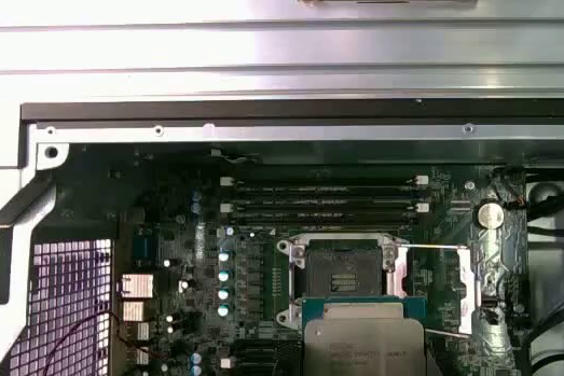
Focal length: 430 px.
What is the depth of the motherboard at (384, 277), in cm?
32.5
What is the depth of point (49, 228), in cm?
23.4
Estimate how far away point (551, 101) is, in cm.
18.7
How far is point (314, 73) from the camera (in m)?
0.363
